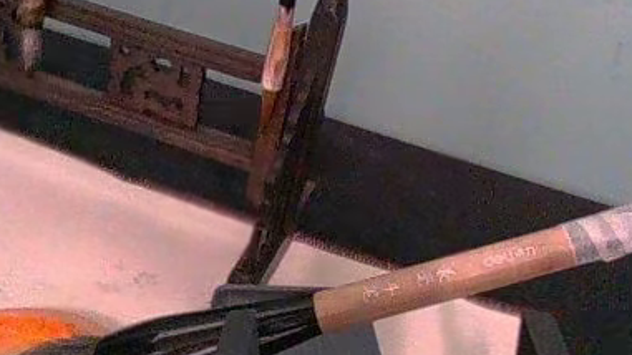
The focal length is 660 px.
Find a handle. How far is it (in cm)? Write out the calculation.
Position in the image: (616, 233)
Edges: (492, 245), (503, 285)
Apparent size = √((503 - 492)² + (285 - 245)²) = 41 px
True size ≈ 1.2 cm
Distance from the camera = focal length · true size / apparent size = 660 · 1.2 / 41 = 19.3 cm
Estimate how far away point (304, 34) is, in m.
0.283
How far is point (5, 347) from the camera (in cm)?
23.9
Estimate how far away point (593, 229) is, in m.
0.197
